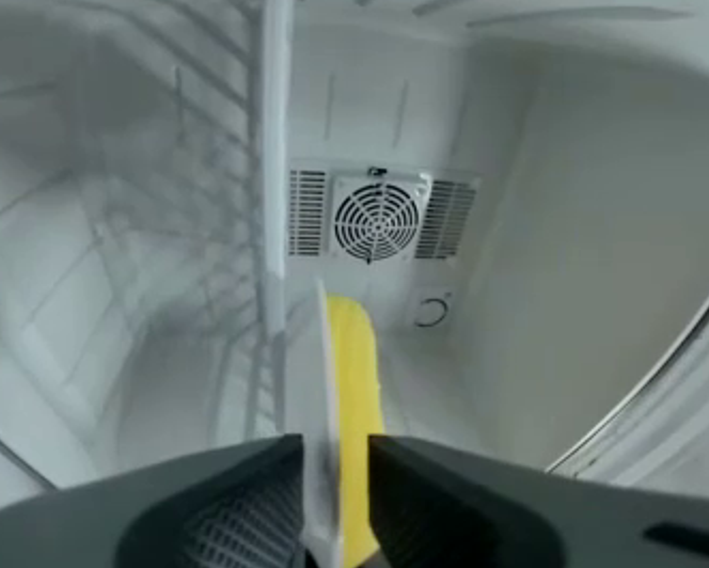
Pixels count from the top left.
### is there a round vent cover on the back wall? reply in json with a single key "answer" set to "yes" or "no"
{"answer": "yes"}

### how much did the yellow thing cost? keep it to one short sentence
i can't tell its price from the photo.

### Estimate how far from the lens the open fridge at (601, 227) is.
The open fridge at (601, 227) sits about 7.9 in away.

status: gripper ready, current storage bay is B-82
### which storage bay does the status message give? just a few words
bay B-82

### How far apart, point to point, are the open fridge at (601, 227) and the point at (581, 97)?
About 4.0 in.

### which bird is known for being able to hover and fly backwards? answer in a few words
the hummingbird

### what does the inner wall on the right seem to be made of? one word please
plastic

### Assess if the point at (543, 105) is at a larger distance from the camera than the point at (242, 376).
No.

